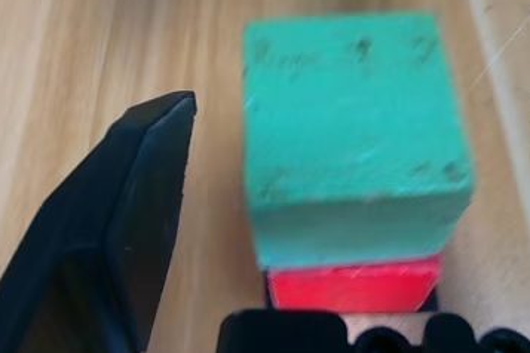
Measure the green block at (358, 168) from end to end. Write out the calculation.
Actual span ≈ 5.3 cm
Endpoints: (349, 15), (364, 261)
Span in pixels = √((364 − 349)² + (261 − 15)²) = 246 px
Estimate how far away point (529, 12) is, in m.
0.245
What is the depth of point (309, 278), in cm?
13.4
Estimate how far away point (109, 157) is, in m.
0.087
